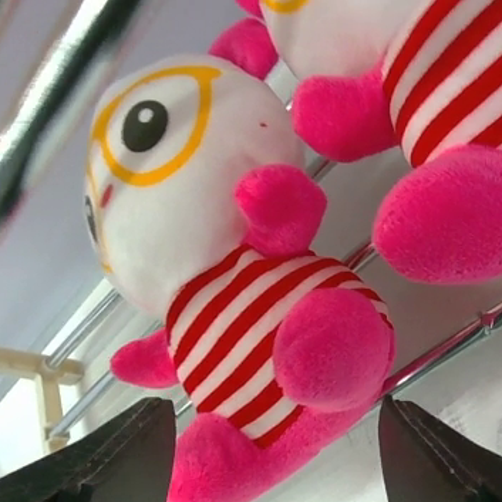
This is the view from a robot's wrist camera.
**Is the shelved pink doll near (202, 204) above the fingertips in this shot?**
yes

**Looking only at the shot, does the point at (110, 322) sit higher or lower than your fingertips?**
higher

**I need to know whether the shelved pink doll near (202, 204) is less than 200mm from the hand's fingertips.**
yes

